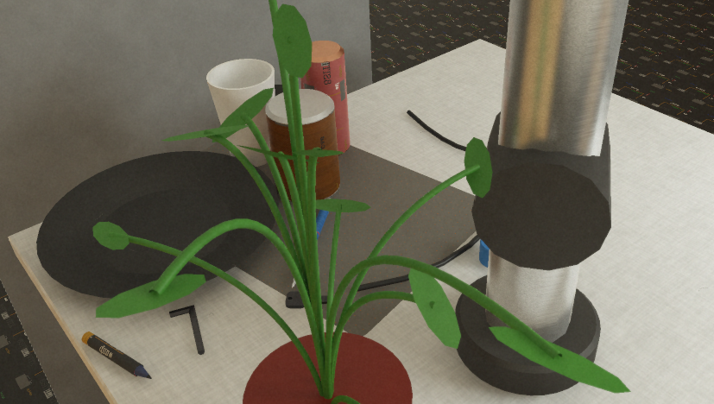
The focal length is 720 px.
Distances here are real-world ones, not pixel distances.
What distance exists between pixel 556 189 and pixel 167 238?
0.446m

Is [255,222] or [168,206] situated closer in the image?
[255,222]

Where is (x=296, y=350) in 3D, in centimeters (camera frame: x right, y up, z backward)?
(-4.2, -10.4, -50.4)

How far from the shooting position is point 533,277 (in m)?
0.538

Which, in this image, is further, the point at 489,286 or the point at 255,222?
the point at 489,286

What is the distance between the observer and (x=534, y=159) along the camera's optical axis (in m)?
0.465

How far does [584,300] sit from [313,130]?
0.317 m

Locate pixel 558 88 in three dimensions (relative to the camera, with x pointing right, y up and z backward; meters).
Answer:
(0.124, 0.070, -0.443)

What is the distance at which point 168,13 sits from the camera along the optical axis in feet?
3.632

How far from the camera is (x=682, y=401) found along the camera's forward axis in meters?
0.572

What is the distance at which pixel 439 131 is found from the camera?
0.919 metres

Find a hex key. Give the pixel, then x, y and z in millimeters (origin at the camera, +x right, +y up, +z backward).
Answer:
(194, 325), at (-149, -113, -660)

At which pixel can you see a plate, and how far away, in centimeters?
(156, 213), 80.1 centimeters

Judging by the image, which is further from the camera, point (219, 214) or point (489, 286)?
point (219, 214)

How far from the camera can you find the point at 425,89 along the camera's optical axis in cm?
101.1

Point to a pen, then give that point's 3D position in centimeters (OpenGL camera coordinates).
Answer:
[115,355], at (-21.1, -13.4, -62.8)

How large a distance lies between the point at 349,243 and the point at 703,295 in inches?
13.46

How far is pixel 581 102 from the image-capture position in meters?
0.449

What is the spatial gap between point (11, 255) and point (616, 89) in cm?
214.6

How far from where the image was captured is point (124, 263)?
736 millimetres
